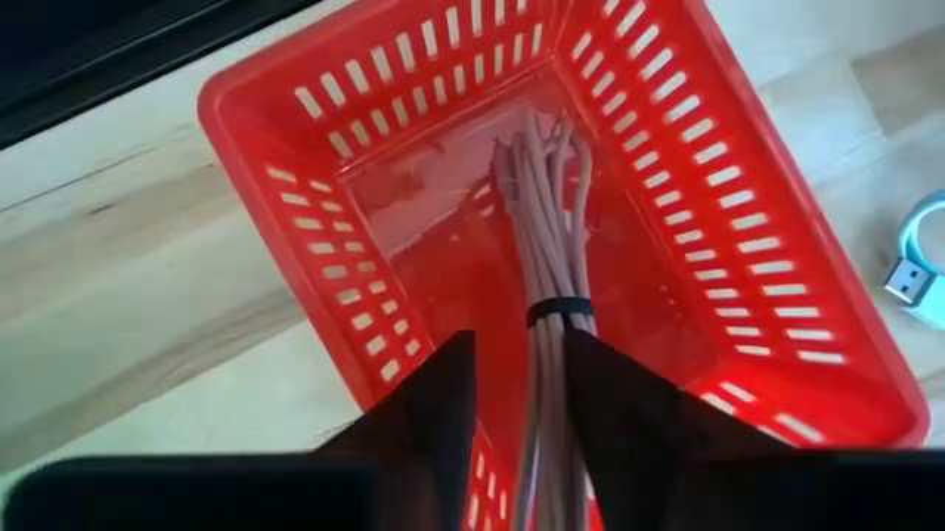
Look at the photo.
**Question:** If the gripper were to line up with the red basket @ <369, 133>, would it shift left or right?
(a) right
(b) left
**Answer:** b

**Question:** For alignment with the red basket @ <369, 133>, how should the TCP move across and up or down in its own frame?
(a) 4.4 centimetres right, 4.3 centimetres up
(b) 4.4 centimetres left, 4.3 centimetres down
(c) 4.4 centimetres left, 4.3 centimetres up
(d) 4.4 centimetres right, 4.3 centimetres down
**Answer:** c

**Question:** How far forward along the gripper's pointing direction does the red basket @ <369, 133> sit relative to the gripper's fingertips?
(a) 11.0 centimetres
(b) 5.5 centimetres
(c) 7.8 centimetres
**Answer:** b

